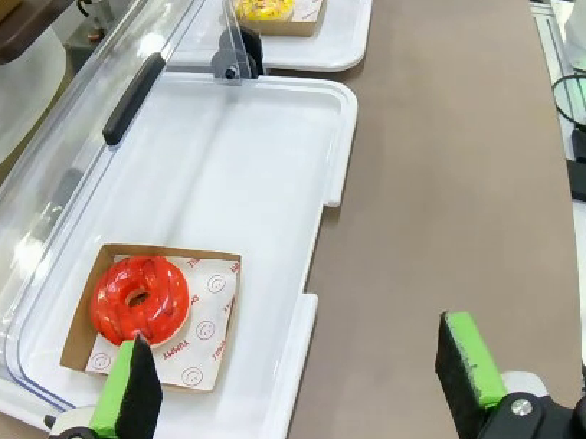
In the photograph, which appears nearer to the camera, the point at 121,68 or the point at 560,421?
the point at 560,421

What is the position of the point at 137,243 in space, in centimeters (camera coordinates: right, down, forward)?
(-15.8, 2.6, 51.6)

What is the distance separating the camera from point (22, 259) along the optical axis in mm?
305

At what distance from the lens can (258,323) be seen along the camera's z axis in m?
0.46

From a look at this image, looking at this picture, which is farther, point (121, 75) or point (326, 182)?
point (326, 182)

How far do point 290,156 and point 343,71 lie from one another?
0.16 metres

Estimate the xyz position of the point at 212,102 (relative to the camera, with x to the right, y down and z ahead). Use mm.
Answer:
(-99, -143, 626)

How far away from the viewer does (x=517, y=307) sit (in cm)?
45.2

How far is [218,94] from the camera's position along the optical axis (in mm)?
632

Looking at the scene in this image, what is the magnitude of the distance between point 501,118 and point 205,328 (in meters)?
0.42

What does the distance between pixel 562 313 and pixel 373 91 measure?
1.131ft

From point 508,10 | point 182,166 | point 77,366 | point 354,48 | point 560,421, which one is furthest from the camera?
point 508,10

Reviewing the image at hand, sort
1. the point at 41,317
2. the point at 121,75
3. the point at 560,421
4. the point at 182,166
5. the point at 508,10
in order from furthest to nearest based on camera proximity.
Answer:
the point at 508,10
the point at 182,166
the point at 41,317
the point at 121,75
the point at 560,421

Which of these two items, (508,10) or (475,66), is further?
(508,10)

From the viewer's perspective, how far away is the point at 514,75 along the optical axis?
63.3cm

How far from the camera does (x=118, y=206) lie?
1.789 feet

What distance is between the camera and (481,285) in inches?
18.46

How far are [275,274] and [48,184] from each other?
0.23 metres

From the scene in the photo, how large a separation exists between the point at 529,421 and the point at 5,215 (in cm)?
36.2

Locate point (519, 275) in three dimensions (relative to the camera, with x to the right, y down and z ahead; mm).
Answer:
(218, 56, 471)

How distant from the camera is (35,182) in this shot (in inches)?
13.60

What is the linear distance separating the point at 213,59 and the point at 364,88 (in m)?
0.19

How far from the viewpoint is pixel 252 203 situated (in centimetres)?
53.6
